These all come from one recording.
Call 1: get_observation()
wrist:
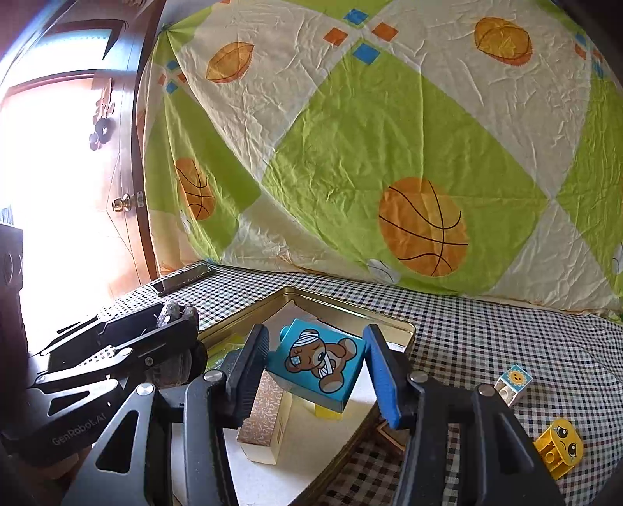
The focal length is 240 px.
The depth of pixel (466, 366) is 23.7 cm.
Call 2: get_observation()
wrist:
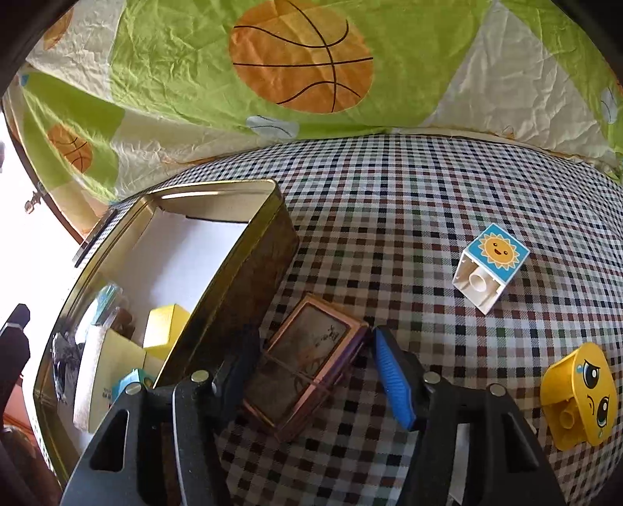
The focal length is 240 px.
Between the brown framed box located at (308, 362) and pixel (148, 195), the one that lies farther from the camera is pixel (148, 195).
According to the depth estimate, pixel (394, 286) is 14.2 cm from the camera.
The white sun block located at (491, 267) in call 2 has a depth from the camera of 9.9 cm.
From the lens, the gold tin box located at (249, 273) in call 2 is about 12.7 cm away.
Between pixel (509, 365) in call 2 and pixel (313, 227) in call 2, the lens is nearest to pixel (509, 365) in call 2.
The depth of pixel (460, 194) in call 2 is 17.9 cm.
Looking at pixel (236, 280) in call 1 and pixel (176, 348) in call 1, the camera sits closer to pixel (176, 348) in call 1.
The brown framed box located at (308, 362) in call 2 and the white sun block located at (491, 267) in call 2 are 10.5 cm apart.
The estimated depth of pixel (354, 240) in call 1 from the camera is 41.6 cm.
